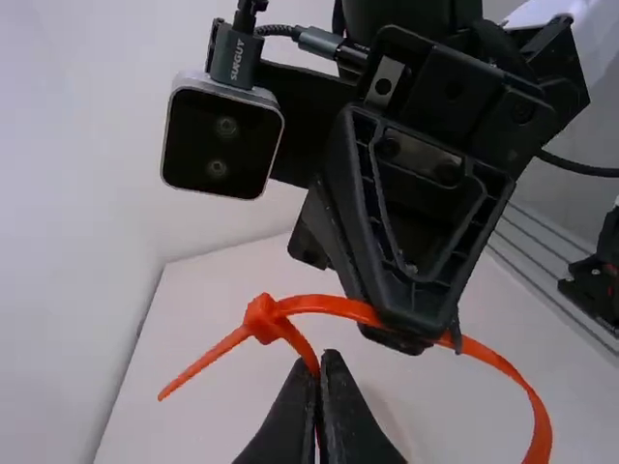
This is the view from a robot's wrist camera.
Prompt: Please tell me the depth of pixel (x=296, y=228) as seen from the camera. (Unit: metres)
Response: 0.161

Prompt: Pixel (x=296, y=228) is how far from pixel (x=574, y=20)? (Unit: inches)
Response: 8.1

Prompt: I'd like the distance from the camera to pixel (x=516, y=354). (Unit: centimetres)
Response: 49.8

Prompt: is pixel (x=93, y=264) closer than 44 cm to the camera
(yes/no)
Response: No.

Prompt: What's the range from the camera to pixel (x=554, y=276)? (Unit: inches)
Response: 22.4

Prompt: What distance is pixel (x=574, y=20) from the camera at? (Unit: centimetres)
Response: 21.5

